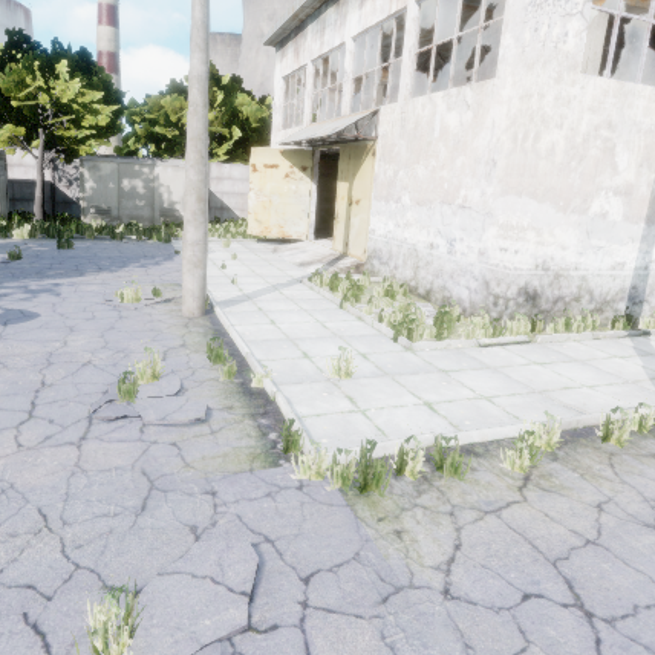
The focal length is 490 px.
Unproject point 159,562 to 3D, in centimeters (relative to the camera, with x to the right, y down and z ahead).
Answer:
(-129, 177, 386)

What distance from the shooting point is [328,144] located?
18.5 meters

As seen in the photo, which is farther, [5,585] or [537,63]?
[537,63]

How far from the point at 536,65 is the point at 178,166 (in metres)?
19.8

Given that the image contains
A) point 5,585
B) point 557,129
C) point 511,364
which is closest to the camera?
point 5,585

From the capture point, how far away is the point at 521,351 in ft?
32.0

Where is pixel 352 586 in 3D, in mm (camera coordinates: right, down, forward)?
(171, 1895, 3857)

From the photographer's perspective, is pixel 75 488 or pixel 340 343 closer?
pixel 75 488

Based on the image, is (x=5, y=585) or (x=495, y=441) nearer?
(x=5, y=585)

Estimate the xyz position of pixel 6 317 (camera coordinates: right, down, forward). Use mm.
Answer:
(-6185, -220, 9071)

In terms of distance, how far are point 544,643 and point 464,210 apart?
9.62 m

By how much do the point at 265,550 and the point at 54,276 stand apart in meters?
11.5

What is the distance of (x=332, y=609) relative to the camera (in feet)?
12.0

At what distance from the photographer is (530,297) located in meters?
10.9

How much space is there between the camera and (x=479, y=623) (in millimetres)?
3684

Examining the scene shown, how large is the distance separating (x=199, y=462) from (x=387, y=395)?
303 cm

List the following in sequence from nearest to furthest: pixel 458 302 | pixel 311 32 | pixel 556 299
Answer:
1. pixel 556 299
2. pixel 458 302
3. pixel 311 32

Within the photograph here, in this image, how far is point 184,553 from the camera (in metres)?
3.98

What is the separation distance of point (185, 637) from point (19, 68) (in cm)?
2416

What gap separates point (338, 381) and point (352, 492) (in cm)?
268

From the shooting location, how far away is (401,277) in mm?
14385

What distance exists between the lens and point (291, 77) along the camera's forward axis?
22.9 meters

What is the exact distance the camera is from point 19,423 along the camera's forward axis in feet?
18.2
